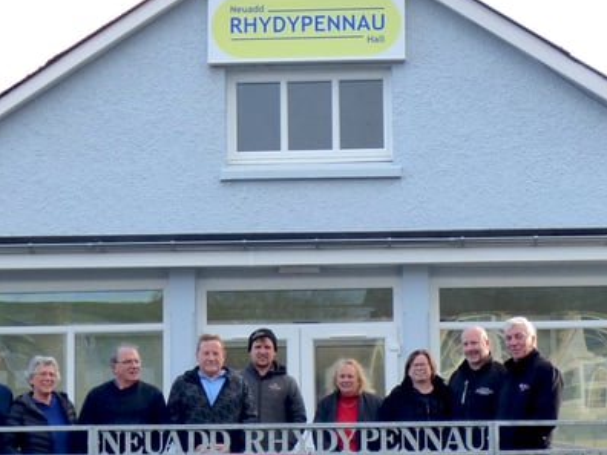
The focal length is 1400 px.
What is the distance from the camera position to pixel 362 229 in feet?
42.7

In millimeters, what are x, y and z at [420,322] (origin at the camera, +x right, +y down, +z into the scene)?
(1044, 846, 12445)

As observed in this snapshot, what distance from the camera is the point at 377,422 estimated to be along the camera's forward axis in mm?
8823

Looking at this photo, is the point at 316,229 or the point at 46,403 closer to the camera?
the point at 46,403

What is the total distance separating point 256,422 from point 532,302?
4.05m

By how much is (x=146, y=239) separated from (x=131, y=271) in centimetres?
80

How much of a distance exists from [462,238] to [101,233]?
350 centimetres

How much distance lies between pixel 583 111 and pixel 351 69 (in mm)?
2228

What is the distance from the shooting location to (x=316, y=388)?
12621 millimetres

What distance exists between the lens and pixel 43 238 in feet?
39.9

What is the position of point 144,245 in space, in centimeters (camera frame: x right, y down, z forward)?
(-136, 16, 1208)

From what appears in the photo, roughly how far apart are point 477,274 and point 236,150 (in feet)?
8.63

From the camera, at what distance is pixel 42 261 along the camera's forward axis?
12.2m

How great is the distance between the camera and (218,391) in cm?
916

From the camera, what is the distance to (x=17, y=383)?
12837mm

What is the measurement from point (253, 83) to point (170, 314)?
248 centimetres

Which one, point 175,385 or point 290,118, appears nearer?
point 175,385

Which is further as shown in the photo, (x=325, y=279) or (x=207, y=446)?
(x=325, y=279)

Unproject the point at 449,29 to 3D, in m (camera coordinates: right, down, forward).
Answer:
(1.39, -1.88, 13.37)

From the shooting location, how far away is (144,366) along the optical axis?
12844mm

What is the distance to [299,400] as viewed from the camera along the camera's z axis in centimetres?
951
